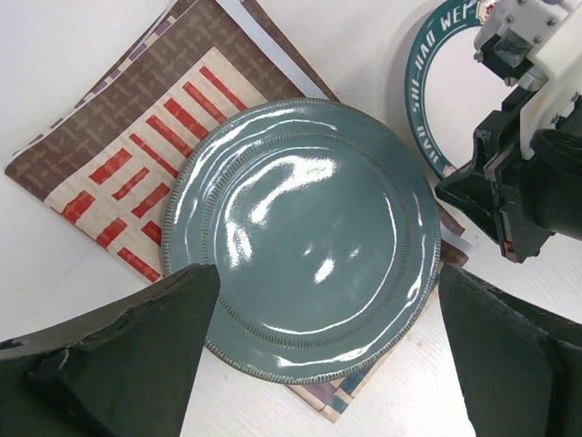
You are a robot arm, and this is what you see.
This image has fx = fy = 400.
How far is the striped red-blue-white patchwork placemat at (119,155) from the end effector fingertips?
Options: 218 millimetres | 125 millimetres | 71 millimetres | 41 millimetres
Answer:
218 millimetres
